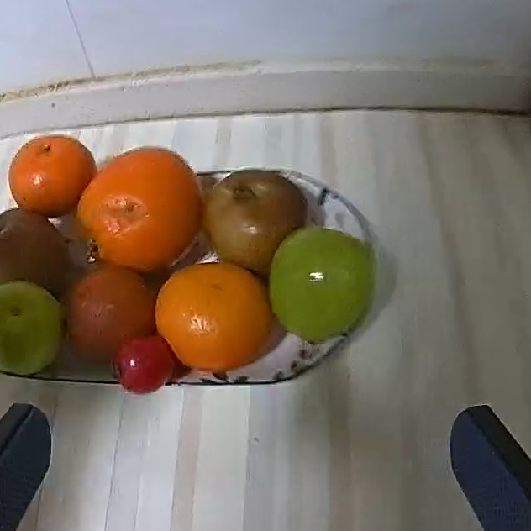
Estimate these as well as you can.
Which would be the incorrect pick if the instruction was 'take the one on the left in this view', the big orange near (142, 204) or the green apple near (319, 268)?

the green apple

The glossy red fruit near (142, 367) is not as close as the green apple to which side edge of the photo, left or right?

right

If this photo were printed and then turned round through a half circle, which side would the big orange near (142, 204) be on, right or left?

right

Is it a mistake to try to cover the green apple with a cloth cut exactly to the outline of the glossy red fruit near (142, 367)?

yes

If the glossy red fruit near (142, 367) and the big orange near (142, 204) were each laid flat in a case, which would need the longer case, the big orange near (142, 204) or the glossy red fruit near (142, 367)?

the big orange

